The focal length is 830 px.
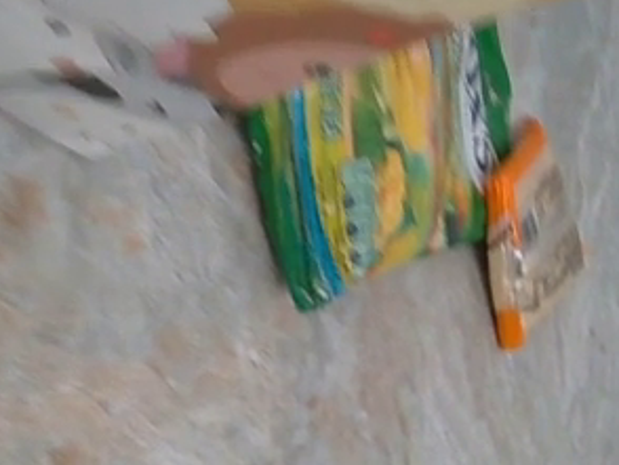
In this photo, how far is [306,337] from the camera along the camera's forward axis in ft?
0.88

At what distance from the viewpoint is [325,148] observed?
0.25 metres

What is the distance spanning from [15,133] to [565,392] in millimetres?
296

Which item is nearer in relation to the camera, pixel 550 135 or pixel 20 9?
pixel 20 9

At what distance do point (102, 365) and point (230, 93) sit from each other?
8.3 cm

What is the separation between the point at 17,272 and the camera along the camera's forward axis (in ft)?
0.64

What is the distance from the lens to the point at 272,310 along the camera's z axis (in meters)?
0.26

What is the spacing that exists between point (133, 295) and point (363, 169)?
0.268ft

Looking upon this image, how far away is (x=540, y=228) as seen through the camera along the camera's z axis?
1.211 feet

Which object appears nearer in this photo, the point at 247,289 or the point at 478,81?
the point at 247,289

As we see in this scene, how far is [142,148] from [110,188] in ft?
0.06

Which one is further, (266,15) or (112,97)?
(112,97)

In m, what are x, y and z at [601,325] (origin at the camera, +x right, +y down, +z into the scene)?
(0.153, 0.049, 0.442)

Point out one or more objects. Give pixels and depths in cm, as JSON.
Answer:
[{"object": "green-yellow packet", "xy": [377, 167], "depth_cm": 25.9}, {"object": "small orange bar", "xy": [531, 240], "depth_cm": 35.2}]

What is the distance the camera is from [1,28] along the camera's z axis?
0.15m

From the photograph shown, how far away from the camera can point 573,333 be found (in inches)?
16.39

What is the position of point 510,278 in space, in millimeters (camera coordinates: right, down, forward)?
(83, 19, 347)

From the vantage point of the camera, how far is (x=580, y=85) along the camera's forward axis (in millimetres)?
470
